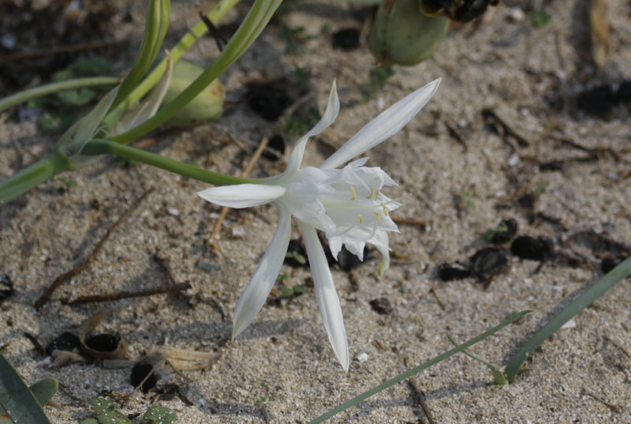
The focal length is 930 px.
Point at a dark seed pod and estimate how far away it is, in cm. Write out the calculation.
Position in the image: (532, 248)
Edges: (510, 245), (551, 249)
Apparent size = sqrt((551 - 510)^2 + (249 - 245)^2) = 41 px
True size: about 1.5 cm
Distance = focal length * true size / apparent size = 930 * 1.5 / 41 = 34.0 cm
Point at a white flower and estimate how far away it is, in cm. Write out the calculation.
Position in the image: (325, 212)
Edges: (233, 337), (438, 79)
Apparent size = sqrt((438 - 233)^2 + (337 - 79)^2) = 330 px
True size: about 9.2 cm
Distance = focal length * true size / apparent size = 930 * 9.2 / 330 = 25.9 cm
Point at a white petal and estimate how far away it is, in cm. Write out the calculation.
Position in the image: (326, 294)
Edges: (306, 224), (347, 369)
Apparent size = sqrt((347 - 306)^2 + (369 - 224)^2) = 151 px
True size: about 4.2 cm
Distance = focal length * true size / apparent size = 930 * 4.2 / 151 = 25.9 cm
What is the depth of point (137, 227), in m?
0.320
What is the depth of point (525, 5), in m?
0.425
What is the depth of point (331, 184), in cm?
25.5
